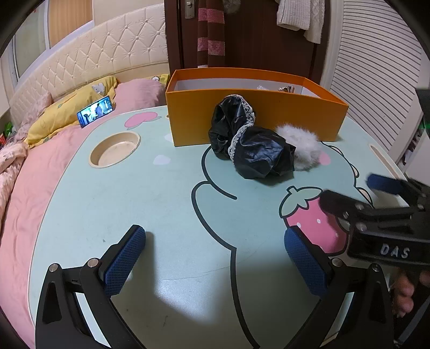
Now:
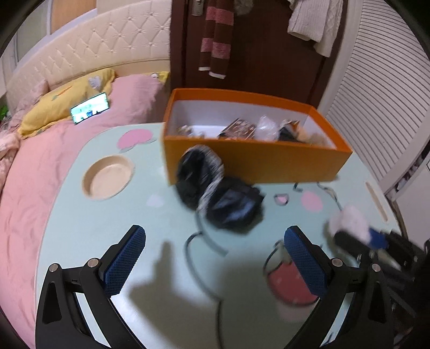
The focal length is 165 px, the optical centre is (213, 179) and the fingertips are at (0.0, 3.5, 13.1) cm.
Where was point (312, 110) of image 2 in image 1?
[306, 80]
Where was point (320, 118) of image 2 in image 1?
[314, 85]
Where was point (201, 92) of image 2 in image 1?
[200, 71]
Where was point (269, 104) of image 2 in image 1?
[264, 77]
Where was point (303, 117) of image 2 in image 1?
[298, 87]
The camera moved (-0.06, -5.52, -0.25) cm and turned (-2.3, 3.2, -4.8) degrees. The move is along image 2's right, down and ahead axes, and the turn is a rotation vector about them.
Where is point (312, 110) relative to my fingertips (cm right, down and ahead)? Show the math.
Match in image 1: (306, 80)
Lens distortion: too large to triangulate
Estimated depth: about 23.6 cm
Right of the camera: about 17.7 cm
Down from the camera: about -12.5 cm
Offset = (right, down, depth) - fingertips = (17.7, -12.5, 23.6) - (0.0, 3.5, 13.1) = (17.7, -16.0, 10.5) cm
Is that point where the fingertips would close? no
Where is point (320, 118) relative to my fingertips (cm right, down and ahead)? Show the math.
Match in image 1: (314, 85)
Lens distortion: too large to triangulate
Estimated depth: about 22.0 cm
Right of the camera: about 18.1 cm
Down from the camera: about -10.3 cm
Offset = (right, down, depth) - fingertips = (18.1, -10.3, 22.0) - (0.0, 3.5, 13.1) = (18.1, -13.8, 8.9) cm
Is that point where the fingertips would close? no
